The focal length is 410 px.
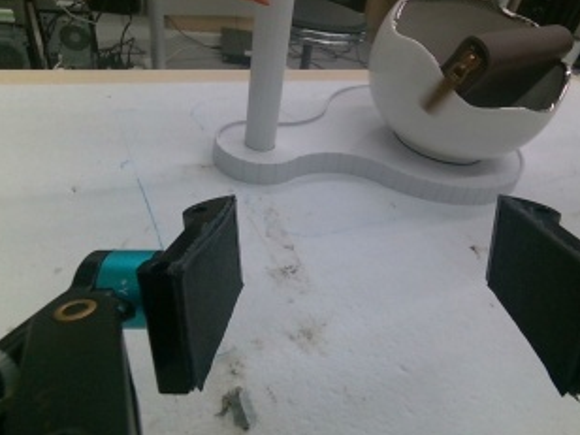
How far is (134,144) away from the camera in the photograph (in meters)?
0.275

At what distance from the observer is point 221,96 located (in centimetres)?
34.7

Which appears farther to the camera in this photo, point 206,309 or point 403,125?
point 403,125

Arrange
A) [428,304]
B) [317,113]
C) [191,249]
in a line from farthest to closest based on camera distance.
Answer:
1. [317,113]
2. [428,304]
3. [191,249]

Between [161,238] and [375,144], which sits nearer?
[161,238]

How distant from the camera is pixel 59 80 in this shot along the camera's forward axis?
0.337 metres

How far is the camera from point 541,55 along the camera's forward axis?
0.245 metres

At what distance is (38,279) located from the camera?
0.183 m

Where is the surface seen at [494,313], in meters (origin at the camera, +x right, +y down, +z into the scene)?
(0.106, 0.050, 0.201)

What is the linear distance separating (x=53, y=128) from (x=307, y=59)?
40.11 inches

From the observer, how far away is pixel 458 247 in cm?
23.8

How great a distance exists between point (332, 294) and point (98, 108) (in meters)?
0.221

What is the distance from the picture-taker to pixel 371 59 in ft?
0.912

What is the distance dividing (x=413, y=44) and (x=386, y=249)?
12.4cm

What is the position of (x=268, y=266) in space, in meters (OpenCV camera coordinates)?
(-0.010, 0.024, 0.206)

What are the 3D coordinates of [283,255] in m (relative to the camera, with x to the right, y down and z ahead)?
(-0.003, 0.020, 0.214)

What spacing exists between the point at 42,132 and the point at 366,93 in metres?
0.255

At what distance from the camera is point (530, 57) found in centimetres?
23.9

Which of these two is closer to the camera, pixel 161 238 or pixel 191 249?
pixel 191 249

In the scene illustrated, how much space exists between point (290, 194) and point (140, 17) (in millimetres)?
2550

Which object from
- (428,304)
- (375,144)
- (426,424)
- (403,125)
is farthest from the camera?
(375,144)

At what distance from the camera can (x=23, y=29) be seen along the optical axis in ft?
3.825

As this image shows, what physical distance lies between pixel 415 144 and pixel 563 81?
0.105 m
